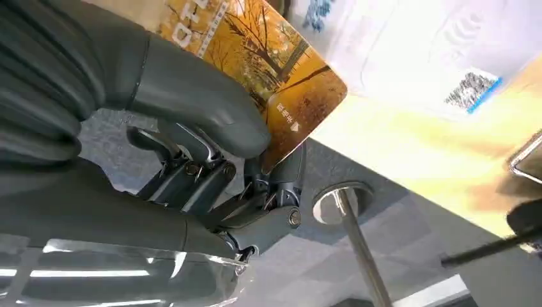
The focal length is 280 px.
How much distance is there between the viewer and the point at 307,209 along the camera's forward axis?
166.4 cm

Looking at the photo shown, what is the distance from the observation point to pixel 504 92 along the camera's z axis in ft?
0.619

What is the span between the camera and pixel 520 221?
260 mm

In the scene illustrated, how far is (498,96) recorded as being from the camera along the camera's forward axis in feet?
0.623

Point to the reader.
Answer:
(409, 54)
